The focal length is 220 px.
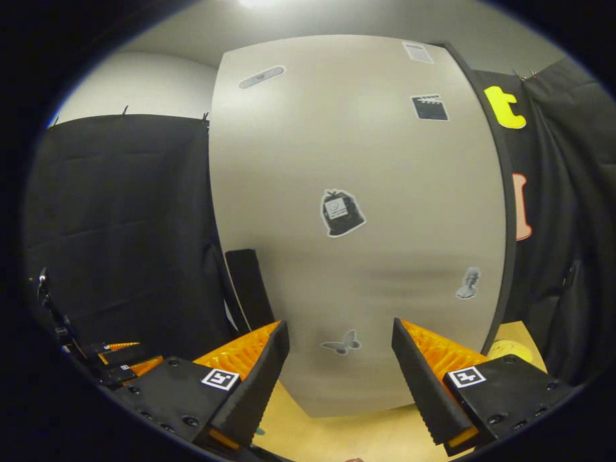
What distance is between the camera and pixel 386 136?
23.5 cm

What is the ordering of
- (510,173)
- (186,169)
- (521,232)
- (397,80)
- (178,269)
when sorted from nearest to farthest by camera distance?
(510,173)
(397,80)
(521,232)
(178,269)
(186,169)

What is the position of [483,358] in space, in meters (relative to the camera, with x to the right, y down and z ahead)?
(0.087, 0.076, 0.062)

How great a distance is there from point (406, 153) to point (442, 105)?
105 mm

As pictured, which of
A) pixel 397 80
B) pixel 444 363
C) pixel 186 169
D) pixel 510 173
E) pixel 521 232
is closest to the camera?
pixel 444 363

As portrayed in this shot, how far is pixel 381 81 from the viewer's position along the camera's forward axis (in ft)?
0.72

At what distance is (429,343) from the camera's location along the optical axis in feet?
0.31

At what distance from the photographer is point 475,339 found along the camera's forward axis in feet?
0.75

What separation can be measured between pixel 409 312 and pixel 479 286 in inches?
4.52

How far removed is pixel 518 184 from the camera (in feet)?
1.75

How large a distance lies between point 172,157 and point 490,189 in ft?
4.63

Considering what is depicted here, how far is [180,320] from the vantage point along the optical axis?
32.26 inches

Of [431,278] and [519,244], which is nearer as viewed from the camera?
[431,278]

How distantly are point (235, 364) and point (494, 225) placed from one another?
0.33 metres

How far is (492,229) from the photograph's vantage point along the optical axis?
21.0 cm

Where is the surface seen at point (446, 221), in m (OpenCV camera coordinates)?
(0.173, -0.015, 0.229)

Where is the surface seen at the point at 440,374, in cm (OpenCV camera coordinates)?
(5.8, 7.6, 6.3)

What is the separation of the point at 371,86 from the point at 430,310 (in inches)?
14.75

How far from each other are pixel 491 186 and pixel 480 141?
0.07 meters

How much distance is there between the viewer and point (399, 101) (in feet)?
0.72

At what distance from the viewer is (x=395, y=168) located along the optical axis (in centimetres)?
23.9

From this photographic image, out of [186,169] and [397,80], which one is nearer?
[397,80]
